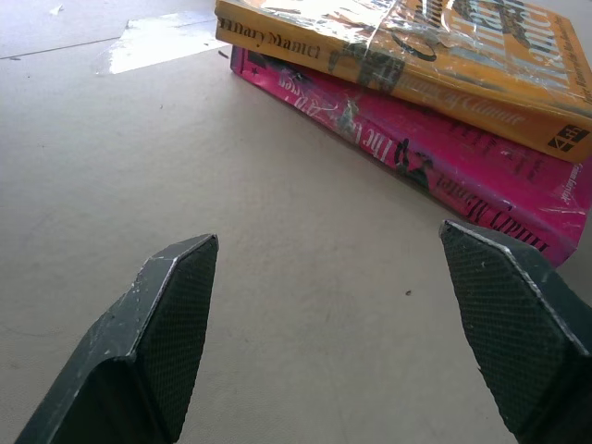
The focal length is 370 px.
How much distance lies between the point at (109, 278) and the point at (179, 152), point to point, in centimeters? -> 8.3 centimeters
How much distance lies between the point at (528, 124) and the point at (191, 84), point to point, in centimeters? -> 19.6 centimeters
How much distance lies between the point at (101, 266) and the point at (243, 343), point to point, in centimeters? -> 6.6 centimeters
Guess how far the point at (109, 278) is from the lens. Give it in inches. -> 5.8 inches
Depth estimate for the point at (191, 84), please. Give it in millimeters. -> 237 millimeters
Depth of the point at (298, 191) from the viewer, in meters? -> 0.201 meters
